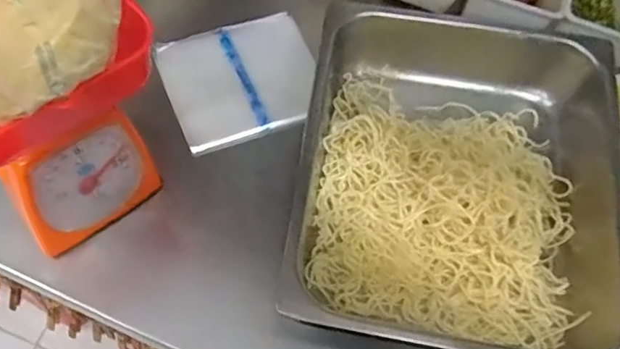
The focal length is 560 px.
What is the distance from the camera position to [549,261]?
0.524 m

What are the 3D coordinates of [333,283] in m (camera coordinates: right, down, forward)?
(0.019, 0.096, 0.489)

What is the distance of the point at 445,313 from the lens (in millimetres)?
488

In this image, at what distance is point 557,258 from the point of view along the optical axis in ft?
1.708

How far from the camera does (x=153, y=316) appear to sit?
667mm

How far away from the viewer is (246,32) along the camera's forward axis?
2.034ft

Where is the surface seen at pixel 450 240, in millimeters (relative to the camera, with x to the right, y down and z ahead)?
(120, 59, 507)

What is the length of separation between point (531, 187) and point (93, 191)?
381 millimetres

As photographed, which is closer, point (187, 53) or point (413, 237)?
point (413, 237)

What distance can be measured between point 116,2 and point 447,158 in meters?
0.332

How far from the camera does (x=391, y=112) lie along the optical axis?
0.565m

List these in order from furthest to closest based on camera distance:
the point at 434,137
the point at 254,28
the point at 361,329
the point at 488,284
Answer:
the point at 254,28 → the point at 434,137 → the point at 488,284 → the point at 361,329

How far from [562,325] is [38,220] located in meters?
0.439

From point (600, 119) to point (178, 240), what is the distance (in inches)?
17.71

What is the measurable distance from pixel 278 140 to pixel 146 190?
14.2 cm

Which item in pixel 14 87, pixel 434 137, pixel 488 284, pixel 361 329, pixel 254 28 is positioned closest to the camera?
pixel 14 87

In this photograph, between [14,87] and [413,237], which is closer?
[14,87]

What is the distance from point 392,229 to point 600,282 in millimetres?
189

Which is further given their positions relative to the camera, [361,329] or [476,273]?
[476,273]

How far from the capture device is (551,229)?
0.530 m

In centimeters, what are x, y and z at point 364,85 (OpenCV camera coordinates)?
(5.3, -9.0, 60.2)

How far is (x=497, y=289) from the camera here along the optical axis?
48.7 centimetres

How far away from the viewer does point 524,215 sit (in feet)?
1.679
